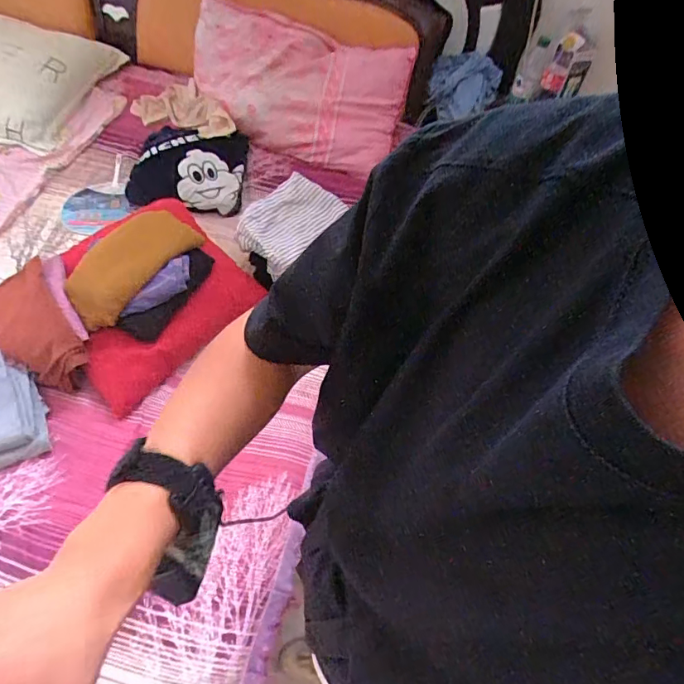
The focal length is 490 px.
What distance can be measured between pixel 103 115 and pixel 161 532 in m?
1.513

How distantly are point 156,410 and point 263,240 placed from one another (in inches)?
17.00

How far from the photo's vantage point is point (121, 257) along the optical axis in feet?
3.381

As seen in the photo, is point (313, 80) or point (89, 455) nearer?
point (89, 455)

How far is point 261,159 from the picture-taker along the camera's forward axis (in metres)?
1.359

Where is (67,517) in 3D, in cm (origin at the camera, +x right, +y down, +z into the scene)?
(-49.8, 31.8, 88.0)

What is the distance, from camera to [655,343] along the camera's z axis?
33.4 cm

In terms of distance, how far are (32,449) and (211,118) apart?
927 millimetres

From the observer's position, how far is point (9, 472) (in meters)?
0.919

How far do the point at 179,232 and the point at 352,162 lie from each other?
1.743 ft

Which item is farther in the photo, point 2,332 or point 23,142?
point 23,142

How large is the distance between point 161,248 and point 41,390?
0.387 m

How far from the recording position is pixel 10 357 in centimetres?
103.4

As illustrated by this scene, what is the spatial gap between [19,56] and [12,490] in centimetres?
126.4

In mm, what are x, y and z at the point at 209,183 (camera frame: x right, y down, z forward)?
(-346, -413, 1264)

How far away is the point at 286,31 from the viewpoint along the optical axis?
4.020 feet

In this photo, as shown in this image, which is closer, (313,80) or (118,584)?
(118,584)

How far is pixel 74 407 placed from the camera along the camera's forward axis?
3.330 ft

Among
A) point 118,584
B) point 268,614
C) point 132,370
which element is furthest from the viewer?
point 132,370

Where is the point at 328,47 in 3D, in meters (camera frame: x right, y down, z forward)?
(-0.040, -0.866, 1.427)

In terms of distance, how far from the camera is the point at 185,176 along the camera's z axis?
1254 millimetres

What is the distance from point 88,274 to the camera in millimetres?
1008

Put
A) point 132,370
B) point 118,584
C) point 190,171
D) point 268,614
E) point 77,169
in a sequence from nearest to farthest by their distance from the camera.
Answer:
point 118,584
point 268,614
point 132,370
point 190,171
point 77,169
